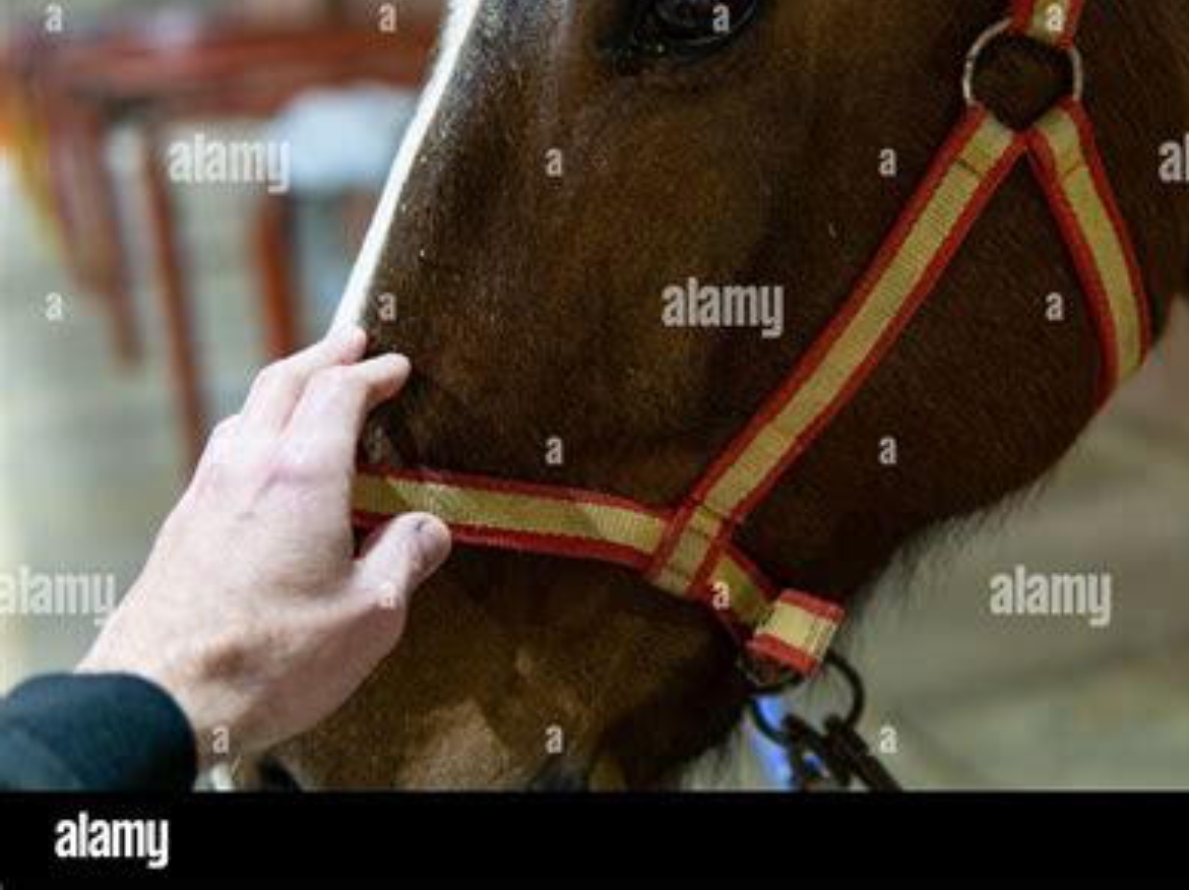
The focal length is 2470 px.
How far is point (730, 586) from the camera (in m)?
0.99
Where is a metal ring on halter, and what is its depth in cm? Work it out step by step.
Pixel: (1001, 35)
Edges: (964, 59), (1083, 71)
Apparent size = sqrt((1083 - 964)^2 + (71 - 59)^2) = 120 px
True size: about 4.6 cm
Distance from the camera = focal length * true size / apparent size = 2470 * 4.6 / 120 = 94.7 cm
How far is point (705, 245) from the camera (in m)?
0.94
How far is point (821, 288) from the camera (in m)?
0.97
